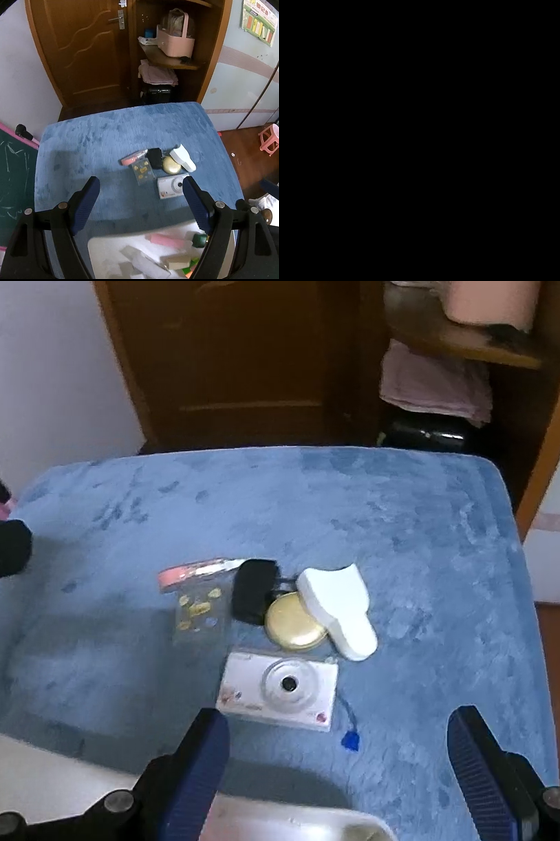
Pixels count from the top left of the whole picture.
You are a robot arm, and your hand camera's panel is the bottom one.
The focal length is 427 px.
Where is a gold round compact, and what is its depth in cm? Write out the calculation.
Pixel: (294, 627)
Edges: (273, 602), (309, 648)
Size in pixels = √((309 - 273)² + (648 - 602)²) = 58 px
Physical size ≈ 5.0 cm
Distance = focal length × physical size / size in pixels = 427 × 5.0 / 58 = 36.8 cm
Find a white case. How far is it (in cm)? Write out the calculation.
Pixel: (338, 611)
Edges: (323, 569), (364, 660)
Size in pixels = √((364 - 323)² + (660 - 569)²) = 100 px
Physical size ≈ 8.1 cm
Distance = focal length × physical size / size in pixels = 427 × 8.1 / 100 = 34.6 cm
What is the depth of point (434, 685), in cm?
33.0
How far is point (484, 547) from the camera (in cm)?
40.0
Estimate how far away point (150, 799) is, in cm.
7.4
